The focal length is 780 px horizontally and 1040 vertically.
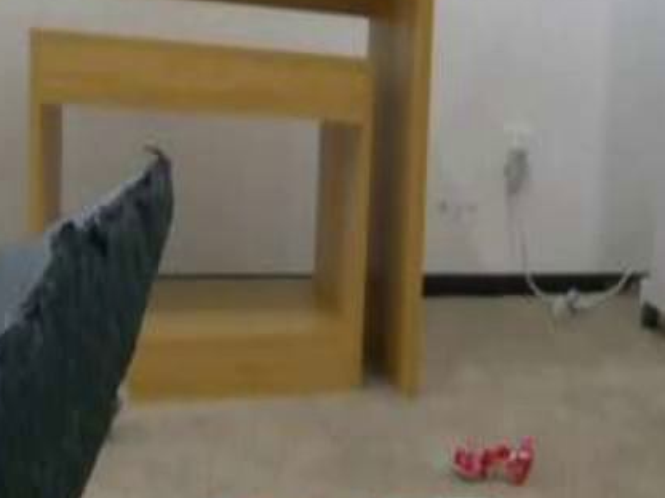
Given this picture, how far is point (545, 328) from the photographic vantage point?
1924 mm

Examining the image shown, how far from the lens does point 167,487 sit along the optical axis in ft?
3.75

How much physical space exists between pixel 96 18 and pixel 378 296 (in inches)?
35.08

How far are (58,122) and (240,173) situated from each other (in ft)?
1.96

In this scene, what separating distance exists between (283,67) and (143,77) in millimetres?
243

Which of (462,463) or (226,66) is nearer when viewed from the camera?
(462,463)

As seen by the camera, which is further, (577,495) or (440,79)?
(440,79)

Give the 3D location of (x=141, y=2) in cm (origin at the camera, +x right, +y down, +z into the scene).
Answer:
(-46.1, -45.8, 193.6)

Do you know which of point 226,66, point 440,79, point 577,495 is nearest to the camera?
point 577,495

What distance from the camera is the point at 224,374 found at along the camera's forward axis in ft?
4.72

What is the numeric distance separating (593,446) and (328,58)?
71.3cm

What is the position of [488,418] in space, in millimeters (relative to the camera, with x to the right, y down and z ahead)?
(290, 234, 1395)

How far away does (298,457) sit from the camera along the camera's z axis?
4.080 ft

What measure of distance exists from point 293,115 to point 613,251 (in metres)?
1.28

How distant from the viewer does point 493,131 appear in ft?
7.09

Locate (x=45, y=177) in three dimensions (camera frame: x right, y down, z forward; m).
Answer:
(-0.489, -0.095, 1.395)

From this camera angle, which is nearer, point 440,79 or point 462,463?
point 462,463

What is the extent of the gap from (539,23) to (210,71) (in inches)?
45.31

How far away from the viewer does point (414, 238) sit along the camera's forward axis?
1451 mm

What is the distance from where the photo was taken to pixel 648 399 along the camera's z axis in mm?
1502

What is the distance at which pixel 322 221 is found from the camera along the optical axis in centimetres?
174.8

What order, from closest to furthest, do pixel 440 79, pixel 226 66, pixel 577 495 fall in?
pixel 577 495, pixel 226 66, pixel 440 79

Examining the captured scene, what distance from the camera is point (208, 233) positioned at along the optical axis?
2.01 metres
